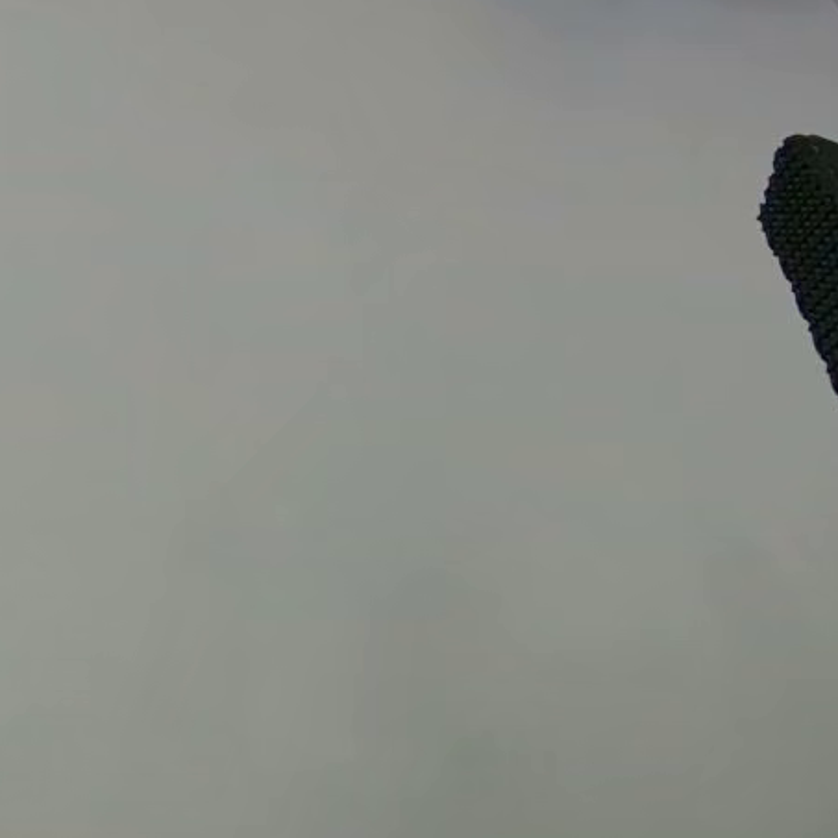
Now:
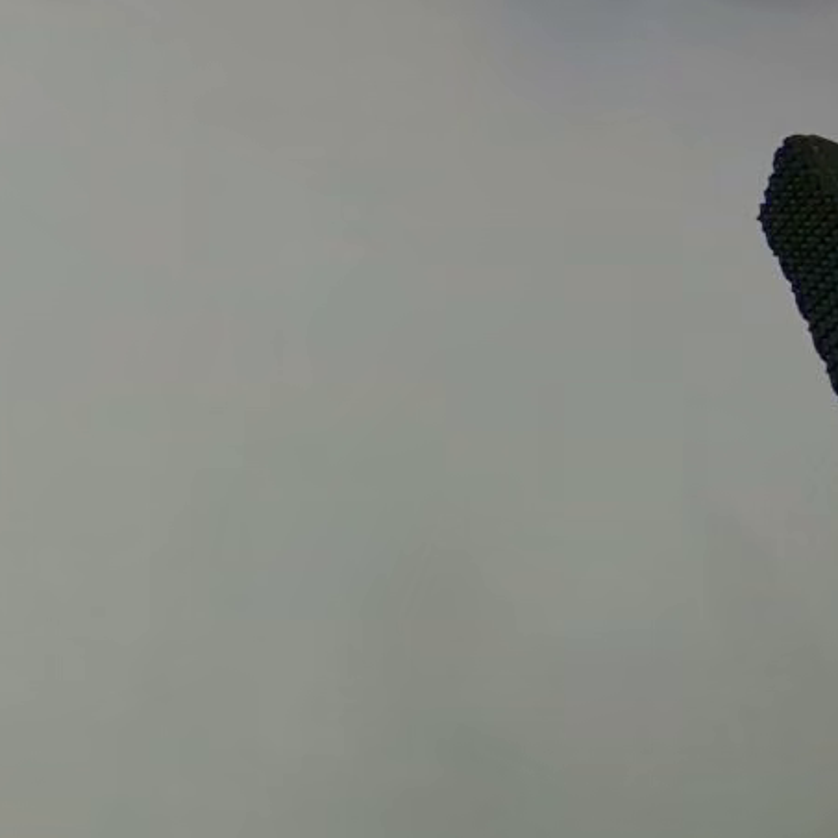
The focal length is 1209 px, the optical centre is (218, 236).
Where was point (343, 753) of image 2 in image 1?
[340, 747]
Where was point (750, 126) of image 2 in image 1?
[748, 128]
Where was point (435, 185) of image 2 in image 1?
[433, 187]
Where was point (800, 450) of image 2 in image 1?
[794, 449]
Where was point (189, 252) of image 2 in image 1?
[189, 253]
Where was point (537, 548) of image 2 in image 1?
[533, 545]
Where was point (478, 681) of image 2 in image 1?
[474, 677]
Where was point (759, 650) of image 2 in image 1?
[753, 646]
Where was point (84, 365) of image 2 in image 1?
[84, 364]
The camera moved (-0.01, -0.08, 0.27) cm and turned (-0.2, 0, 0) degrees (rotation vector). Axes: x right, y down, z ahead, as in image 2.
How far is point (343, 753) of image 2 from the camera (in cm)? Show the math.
Same point in image 1: (340, 747)
Lens distortion: small
Corrected for the turn = (340, 747) rotated by (0.2, 0, 0) degrees = (340, 742)
Parallax in y = 742 - 753 = -11 px
Pixels from centre = 742 - 236 = 506 px
Depth = (focal length × move down - pixels from centre × move ahead) / parallax = (1209 × (-0.08) - 506 × 0.27) / (-11) = (-96.72 - 136.62) / (-11) = -233.34 / (-11) = 21.2 cm
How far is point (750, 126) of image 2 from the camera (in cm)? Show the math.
Same point in image 1: (748, 128)
Lens distortion: small
Corrected for the turn = (748, 128) rotated by (0.2, 0, 0) degrees = (748, 124)
Parallax in x = 748 - 750 = -2 px, too small to triangulate
Estimated depth ≈ 41.3 cm
